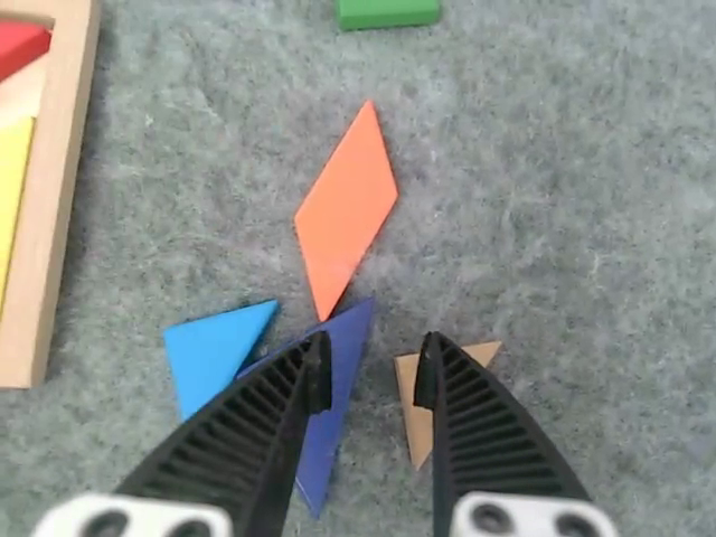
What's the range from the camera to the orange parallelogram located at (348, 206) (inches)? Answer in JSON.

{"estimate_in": 6.5}

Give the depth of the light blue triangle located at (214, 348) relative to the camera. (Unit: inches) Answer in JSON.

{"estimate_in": 5.9}

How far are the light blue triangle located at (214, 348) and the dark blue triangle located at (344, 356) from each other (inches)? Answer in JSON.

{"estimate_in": 1.5}

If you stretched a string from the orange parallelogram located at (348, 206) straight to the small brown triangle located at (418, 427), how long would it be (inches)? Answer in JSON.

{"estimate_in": 2.9}

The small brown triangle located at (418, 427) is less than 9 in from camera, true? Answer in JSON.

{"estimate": true}

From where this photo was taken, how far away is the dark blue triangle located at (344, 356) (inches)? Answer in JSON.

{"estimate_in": 6.1}

